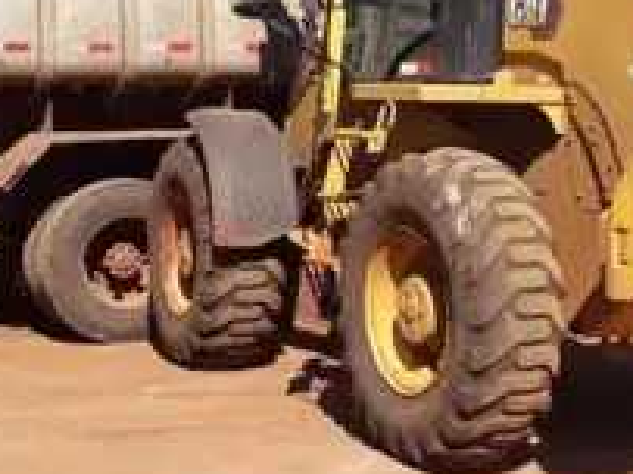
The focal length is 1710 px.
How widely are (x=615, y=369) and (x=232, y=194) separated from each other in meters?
2.41

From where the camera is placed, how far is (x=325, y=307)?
10.3 meters

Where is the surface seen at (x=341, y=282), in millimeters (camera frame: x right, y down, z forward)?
(115, 202, 7761)

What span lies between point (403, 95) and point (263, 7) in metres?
2.27

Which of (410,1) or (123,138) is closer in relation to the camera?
(410,1)

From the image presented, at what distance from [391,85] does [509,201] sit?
1535 mm

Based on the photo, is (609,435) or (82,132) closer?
(609,435)

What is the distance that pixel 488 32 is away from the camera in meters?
7.74

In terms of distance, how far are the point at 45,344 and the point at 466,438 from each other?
4.47 meters

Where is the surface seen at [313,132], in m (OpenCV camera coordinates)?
(-0.01, -0.58, 9.56)

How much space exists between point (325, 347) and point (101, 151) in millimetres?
1871

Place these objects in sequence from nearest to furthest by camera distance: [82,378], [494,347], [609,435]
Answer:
[494,347] → [609,435] → [82,378]

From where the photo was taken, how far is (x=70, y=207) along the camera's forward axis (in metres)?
10.6

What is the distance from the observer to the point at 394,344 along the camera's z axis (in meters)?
7.64

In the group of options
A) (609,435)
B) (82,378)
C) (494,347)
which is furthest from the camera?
(82,378)

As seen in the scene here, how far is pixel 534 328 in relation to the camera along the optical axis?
6.71 metres

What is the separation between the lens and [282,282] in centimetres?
933

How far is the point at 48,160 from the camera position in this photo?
1073cm

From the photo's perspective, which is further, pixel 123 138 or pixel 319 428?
pixel 123 138

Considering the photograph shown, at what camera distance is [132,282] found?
35.6 feet

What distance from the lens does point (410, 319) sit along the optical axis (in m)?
7.42

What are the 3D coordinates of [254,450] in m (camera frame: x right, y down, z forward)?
(-0.27, 0.95, 7.77)

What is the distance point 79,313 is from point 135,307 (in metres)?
0.40
